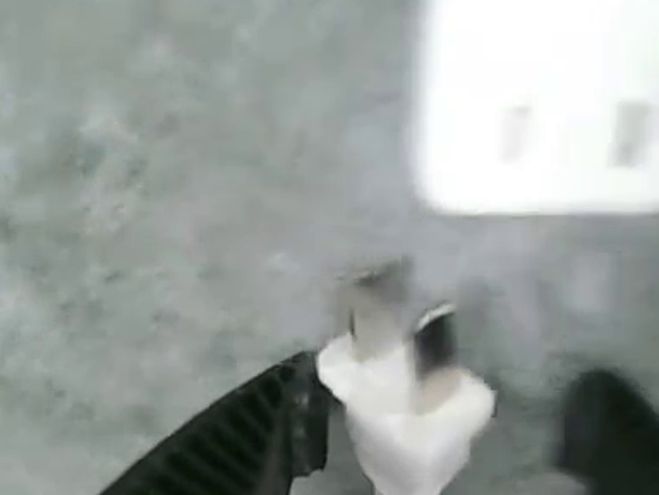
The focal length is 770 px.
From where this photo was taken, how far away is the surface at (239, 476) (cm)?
10 centimetres
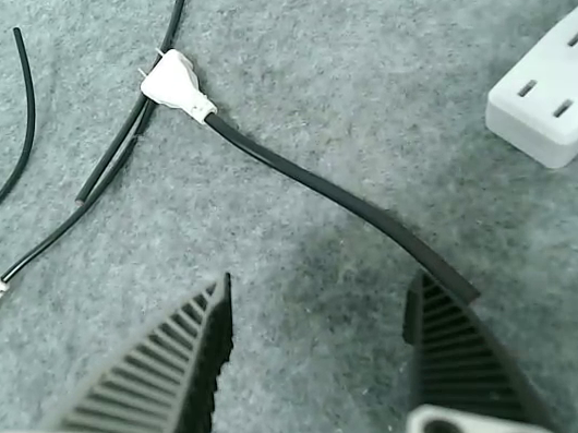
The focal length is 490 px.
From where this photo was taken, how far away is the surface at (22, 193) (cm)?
21 centimetres
